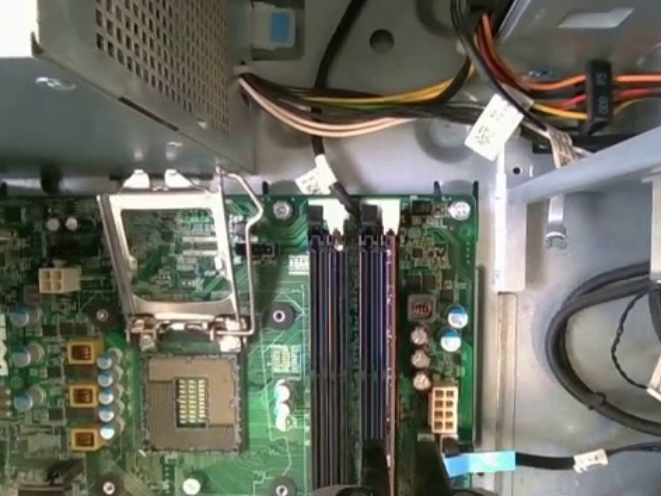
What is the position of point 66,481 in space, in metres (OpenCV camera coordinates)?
(-0.114, 0.100, 0.237)

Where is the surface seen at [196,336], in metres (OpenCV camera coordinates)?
(-0.056, 0.037, 0.232)

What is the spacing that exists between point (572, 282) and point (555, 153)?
0.241ft

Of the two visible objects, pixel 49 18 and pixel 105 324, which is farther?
pixel 105 324

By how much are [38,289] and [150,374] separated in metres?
0.06

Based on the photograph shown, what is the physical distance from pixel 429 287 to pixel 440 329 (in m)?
0.02

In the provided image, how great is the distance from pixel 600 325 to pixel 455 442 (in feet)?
0.28

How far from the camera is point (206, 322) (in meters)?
0.23

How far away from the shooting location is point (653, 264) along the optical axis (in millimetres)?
177

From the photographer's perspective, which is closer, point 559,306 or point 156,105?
point 156,105

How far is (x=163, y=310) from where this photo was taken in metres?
0.23

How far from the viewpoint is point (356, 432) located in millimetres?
218

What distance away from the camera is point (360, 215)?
0.713ft

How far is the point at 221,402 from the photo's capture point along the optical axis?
231mm

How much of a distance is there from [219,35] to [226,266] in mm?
82

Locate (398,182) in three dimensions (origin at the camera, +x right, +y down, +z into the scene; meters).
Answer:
(0.029, -0.027, 0.236)

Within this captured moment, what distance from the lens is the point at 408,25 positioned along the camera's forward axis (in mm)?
236

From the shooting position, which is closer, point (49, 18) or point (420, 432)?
point (49, 18)

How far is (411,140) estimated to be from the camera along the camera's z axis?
236mm

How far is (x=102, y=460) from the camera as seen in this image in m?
0.24

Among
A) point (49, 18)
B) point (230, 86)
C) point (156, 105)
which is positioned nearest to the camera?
point (49, 18)

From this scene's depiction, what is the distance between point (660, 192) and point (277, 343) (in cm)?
15.3

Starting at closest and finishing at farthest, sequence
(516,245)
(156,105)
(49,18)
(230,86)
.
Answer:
(49,18), (156,105), (230,86), (516,245)
